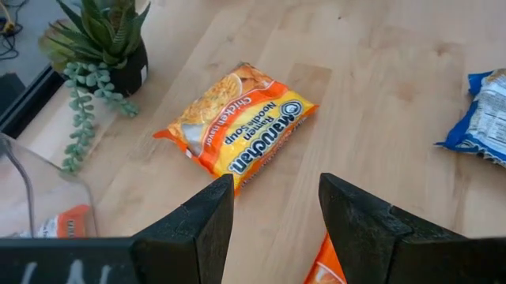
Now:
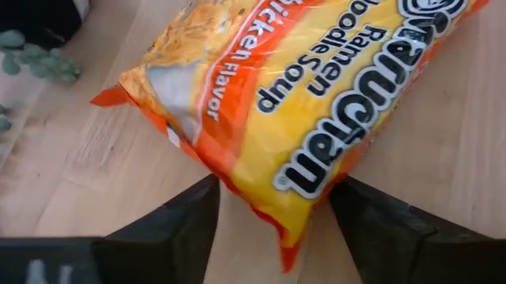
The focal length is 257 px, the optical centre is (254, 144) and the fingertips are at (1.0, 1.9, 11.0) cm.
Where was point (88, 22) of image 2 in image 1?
[145, 87]
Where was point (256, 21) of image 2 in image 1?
[227, 110]
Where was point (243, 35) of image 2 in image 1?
[222, 114]
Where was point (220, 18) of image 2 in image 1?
[213, 106]
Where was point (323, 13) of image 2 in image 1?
[253, 109]
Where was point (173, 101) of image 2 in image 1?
[192, 138]
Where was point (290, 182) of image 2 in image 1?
[233, 168]
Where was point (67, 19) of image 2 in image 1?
[135, 84]
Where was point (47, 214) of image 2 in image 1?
[116, 180]
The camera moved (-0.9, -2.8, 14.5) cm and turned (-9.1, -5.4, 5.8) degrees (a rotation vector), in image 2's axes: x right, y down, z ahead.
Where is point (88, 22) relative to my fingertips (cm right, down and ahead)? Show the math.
Match in image 1: (145, 87)
Lens distortion: small
Without the rotation = (145, 87) rotated by (9.1, 5.4, -5.8) degrees = (161, 56)
Disparity in x = 161 − 88 = 73 px
Pixels from centre = 161 − 254 = -93 px
Depth = (focal length × move right − pixels from centre × move ahead) ÷ disparity = (257 × (-0.9) − (-93) × 14.5) ÷ 73 = (-231.3 − (-1348.5)) ÷ 73 = 1117.2 ÷ 73 = 15.3 cm
Right of the camera ≈ -10.0 cm
Down from the camera ≈ -7.4 cm
From the fingertips = (right, down, depth) − fingertips = (-10.0, -7.4, 15.3) − (1.0, 1.9, 11.0) = (-11.0, -9.3, 4.3) cm
Is that point where the fingertips would close? no
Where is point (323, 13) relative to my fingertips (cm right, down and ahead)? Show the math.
Match in image 1: (253, 109)
Lens distortion: small
Without the rotation = (253, 109) rotated by (9.1, 5.4, -5.8) degrees = (272, 65)
Disparity in y = 65 − 13 = 52 px
Pixels from centre = 65 − 144 = -79 px
Depth = (focal length × move down − pixels from centre × move ahead) ÷ disparity = (257 × (-2.8) − (-79) × 14.5) ÷ 52 = (-719.6 − (-1145.5)) ÷ 52 = 425.9 ÷ 52 = 8.2 cm
Right of the camera = (x − centre x) × depth ÷ focal length = (323 − 254) × 8.2 ÷ 257 = 2.2 cm
Down from the camera = (y − centre y) × depth ÷ focal length = (13 − 144) × 8.2 ÷ 257 = -4.2 cm
From the fingertips = (right, down, depth) − fingertips = (2.2, -4.2, 8.2) − (1.0, 1.9, 11.0) = (1.2, -6.1, -2.8) cm
Is that point where the fingertips would close? no
